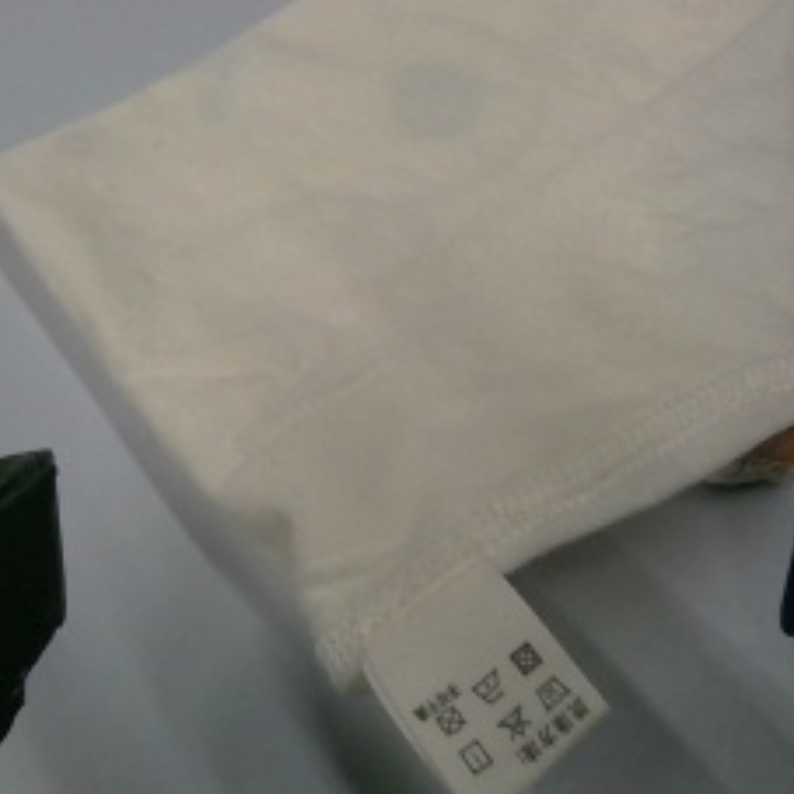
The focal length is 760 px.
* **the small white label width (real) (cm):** 1.9
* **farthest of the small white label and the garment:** garment
